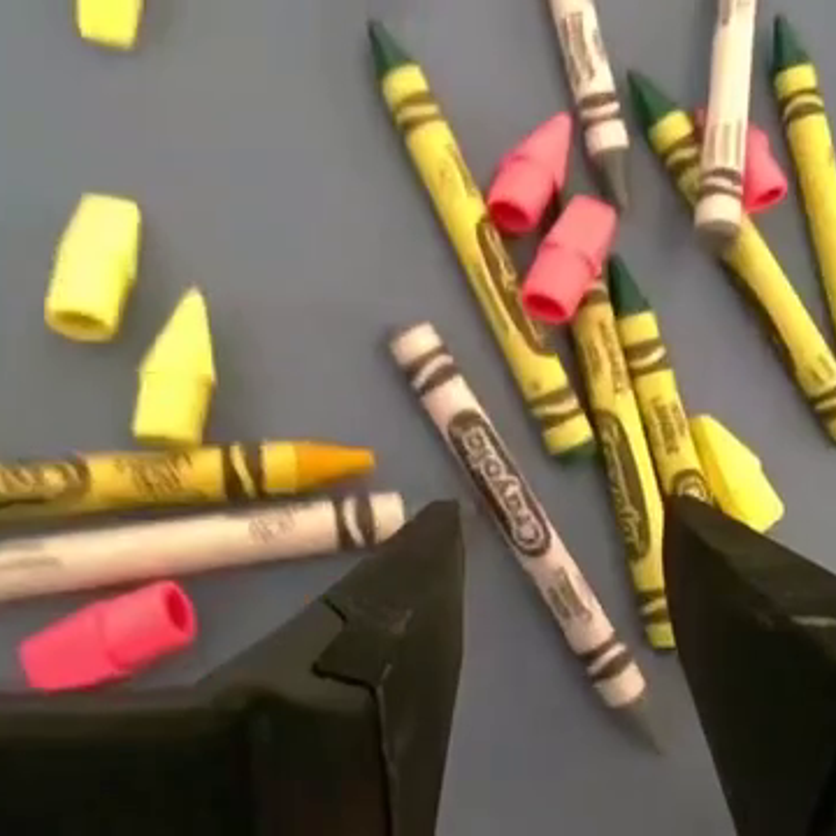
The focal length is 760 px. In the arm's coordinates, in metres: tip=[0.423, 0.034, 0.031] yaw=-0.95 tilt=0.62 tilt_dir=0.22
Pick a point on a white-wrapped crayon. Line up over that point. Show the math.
White-wrapped crayon: pixel (514, 512)
Where the gripper would land: (508, 554)
Gap right in the picture ≈ 0.001 m
Gap up in the picture ≈ 0.008 m
Picture right, in the arm's axes = (cos(yaw), sin(yaw)) = (cos(-0.95), sin(-0.95)) = (0.582, -0.813)
Picture up, in the arm's axes = (-sin(yaw), cos(yaw)) = (0.813, 0.582)
Move = gap right · picture right + gap up · picture up = 0.001 · (0.582, -0.813) + 0.008 · (0.813, 0.582) = (0.007, 0.004) m
Target = tip + move = (0.423, 0.034) + (0.007, 0.004) = (0.430, 0.038) m
Distance to move = √(0.007² + 0.004²) = 0.008 m
Lined up already (within 0.02 m)? 0.008 < 0.02, so yes
